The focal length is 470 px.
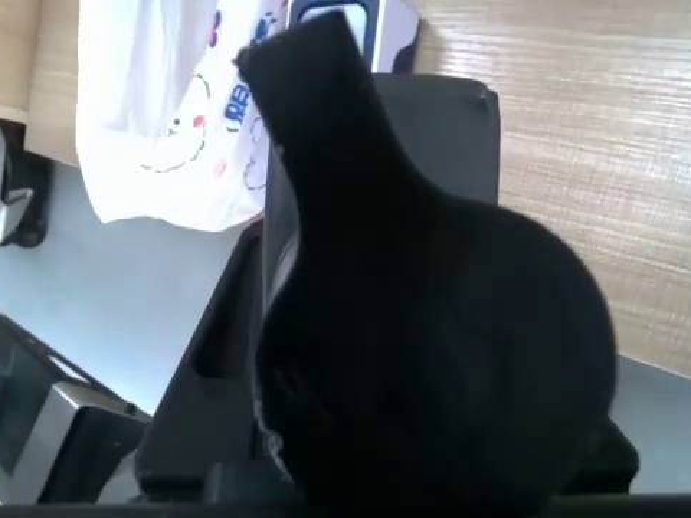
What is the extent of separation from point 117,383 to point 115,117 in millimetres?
1597

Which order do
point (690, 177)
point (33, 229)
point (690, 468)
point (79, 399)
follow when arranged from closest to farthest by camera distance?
point (690, 177) < point (79, 399) < point (690, 468) < point (33, 229)

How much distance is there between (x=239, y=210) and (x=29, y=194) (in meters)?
1.910

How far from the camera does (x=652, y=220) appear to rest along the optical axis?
326 millimetres

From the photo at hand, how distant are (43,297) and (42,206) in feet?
1.391

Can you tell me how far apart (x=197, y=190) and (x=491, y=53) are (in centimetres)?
28.0

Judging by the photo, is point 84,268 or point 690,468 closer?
point 690,468

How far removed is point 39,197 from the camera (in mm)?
1993

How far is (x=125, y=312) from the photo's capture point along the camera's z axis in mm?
1770

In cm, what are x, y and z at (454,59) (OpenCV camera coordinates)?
(8.8, -16.2, 39.0)

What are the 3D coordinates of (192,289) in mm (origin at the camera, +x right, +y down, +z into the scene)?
(-530, 107, 1589)

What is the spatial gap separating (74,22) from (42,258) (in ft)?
5.820

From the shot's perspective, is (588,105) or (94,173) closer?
(588,105)

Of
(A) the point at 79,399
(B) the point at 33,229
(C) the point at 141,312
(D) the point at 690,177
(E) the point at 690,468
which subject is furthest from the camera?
(B) the point at 33,229

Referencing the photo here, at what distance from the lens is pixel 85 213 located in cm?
192.6

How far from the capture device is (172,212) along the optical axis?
0.452 metres

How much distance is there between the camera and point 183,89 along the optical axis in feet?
1.704

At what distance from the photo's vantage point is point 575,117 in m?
0.347

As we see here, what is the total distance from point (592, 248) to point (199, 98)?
1.124 ft

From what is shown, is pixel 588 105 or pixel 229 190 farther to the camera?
pixel 229 190

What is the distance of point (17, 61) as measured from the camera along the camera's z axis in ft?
2.402

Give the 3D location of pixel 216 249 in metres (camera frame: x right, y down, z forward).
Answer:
(-0.428, -0.031, 1.531)

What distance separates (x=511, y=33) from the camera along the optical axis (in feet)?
1.206
